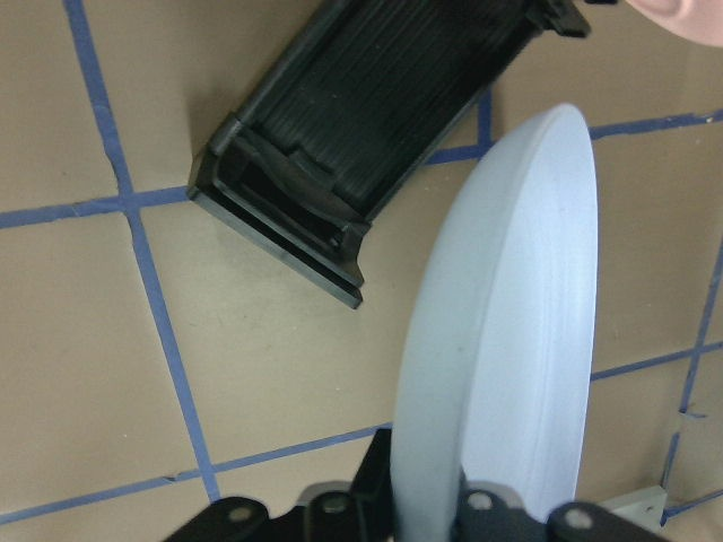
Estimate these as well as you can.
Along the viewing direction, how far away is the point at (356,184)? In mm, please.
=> It's about 352 millimetres away.
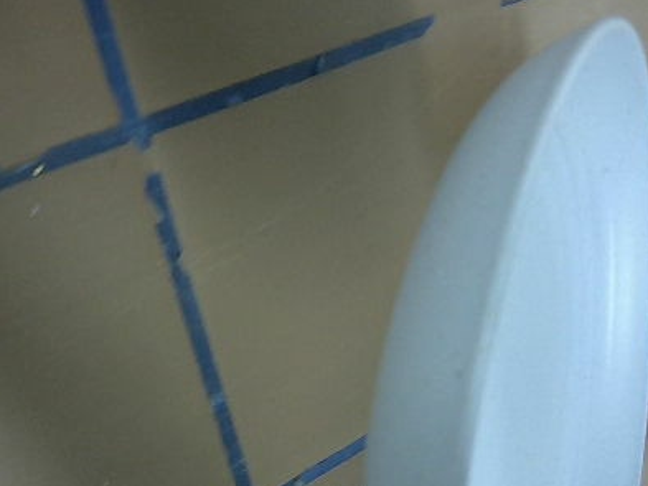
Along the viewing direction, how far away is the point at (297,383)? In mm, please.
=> It's about 469 millimetres away.
